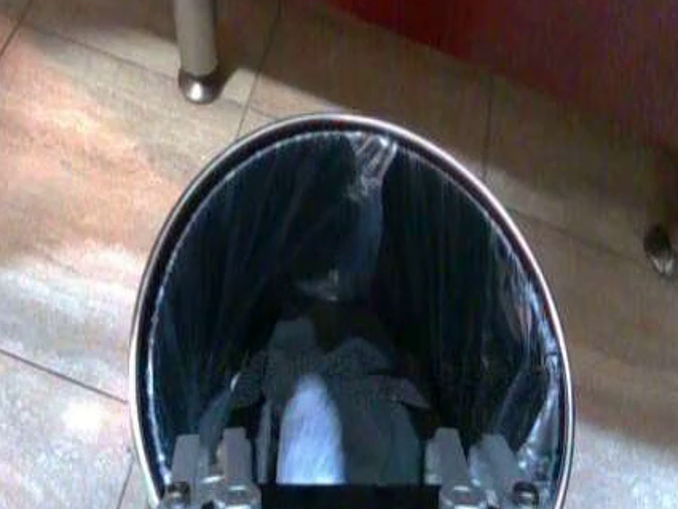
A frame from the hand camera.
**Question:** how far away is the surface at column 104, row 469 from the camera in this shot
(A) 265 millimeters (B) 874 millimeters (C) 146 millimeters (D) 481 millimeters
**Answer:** D

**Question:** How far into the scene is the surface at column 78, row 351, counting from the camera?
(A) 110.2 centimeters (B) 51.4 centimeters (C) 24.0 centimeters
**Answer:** B

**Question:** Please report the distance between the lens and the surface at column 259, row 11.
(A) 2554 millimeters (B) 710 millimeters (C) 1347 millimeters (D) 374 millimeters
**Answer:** B

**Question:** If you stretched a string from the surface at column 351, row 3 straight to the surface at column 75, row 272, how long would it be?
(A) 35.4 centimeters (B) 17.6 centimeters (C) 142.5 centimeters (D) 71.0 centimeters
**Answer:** A

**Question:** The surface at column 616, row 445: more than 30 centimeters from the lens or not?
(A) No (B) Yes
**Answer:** B

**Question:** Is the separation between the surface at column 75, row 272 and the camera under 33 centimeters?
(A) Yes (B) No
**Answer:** B

